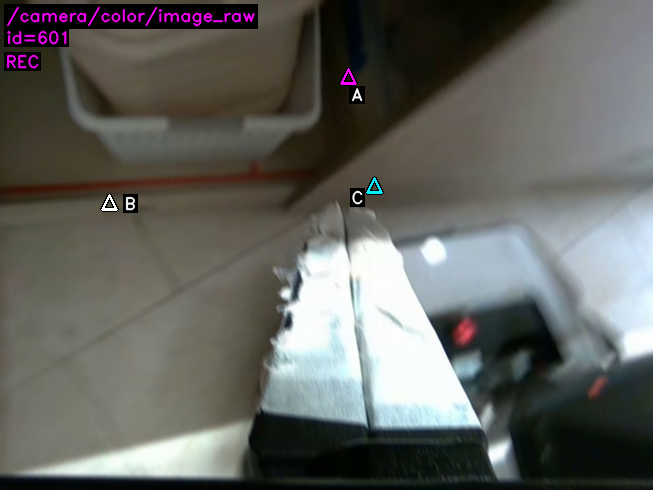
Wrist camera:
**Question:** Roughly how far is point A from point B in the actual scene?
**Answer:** 34.9 centimetres.

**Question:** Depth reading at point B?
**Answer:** 55.8 centimetres.

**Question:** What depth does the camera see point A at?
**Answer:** 56.4 centimetres.

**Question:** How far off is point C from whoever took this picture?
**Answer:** 57.2 centimetres.

